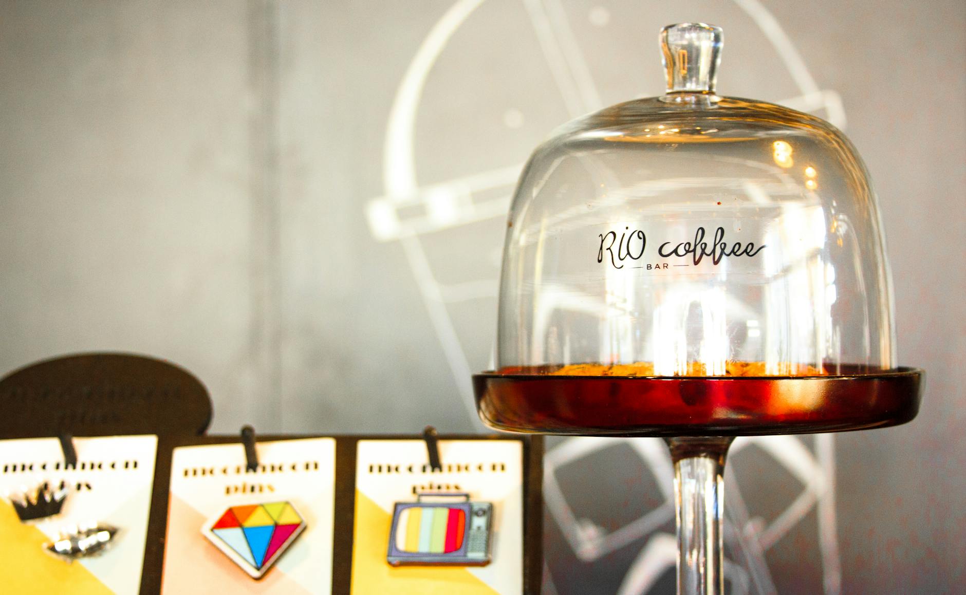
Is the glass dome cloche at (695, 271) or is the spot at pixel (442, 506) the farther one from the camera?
the spot at pixel (442, 506)
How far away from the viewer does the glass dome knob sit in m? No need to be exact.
about 0.52 meters
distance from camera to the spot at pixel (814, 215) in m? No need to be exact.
about 0.49 meters
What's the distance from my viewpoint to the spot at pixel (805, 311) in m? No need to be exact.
about 0.48 meters
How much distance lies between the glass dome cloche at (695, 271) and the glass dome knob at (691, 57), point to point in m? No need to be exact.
about 0.09 meters
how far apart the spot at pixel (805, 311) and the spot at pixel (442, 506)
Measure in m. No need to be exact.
about 0.18 meters
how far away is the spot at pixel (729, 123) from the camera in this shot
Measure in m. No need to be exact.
about 0.50 meters
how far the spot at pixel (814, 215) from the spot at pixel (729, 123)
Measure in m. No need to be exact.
about 0.05 meters
